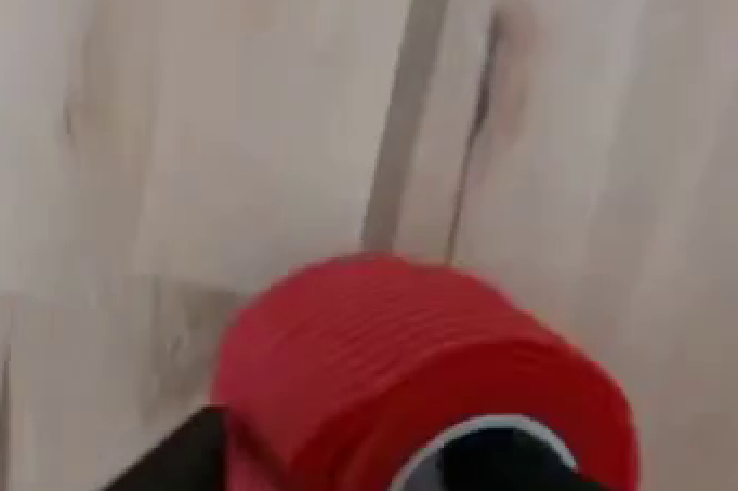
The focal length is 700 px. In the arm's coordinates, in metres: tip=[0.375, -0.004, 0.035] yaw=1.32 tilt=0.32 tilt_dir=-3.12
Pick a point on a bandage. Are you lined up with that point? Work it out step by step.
Bandage: at (414, 394)
Going straight down, the gripper lands at: (343, 438)
Offset right in the picture ≈ 0.009 m
Offset up in the picture ≈ 0.010 m
Picture right, in the arm's axes = (cos(yaw), sin(yaw)) = (cos(1.32), sin(1.32)) = (0.248, 0.969)
Picture up, in the arm's axes = (-sin(yaw), cos(yaw)) = (-0.969, 0.248)
Move = offset right × picture right + offset up × picture up = 0.009 × (0.248, 0.969) + 0.010 × (-0.969, 0.248) = (-0.007, 0.011) m
Goal = tip + move = (0.375, -0.004) + (-0.007, 0.011) = (0.368, 0.007) m
Length of the move = √((-0.007)² + 0.011²) = 0.013 m
Lined up (within 0.02 m)? 0.013 < 0.02, so yes
